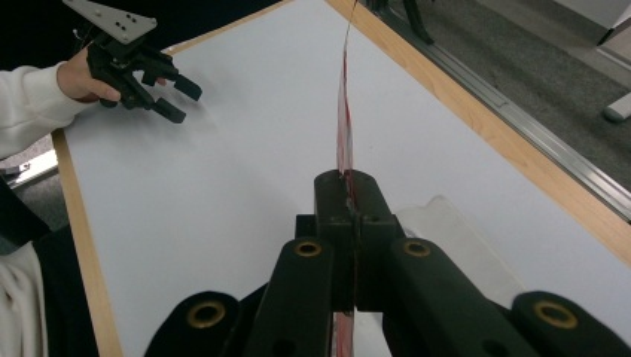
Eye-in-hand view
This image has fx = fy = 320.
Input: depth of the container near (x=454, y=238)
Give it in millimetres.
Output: Its depth is about 323 mm.
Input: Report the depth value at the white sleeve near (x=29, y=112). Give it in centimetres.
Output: Depth: 43.5 cm.
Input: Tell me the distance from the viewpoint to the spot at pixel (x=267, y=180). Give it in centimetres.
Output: It's roughly 43.1 cm from the lens.
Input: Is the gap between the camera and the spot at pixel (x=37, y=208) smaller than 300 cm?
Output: Yes.
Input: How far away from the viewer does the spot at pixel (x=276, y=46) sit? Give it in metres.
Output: 0.552 m from the camera.
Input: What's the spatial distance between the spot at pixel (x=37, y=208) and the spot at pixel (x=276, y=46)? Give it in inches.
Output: That's roughly 47.8 in.
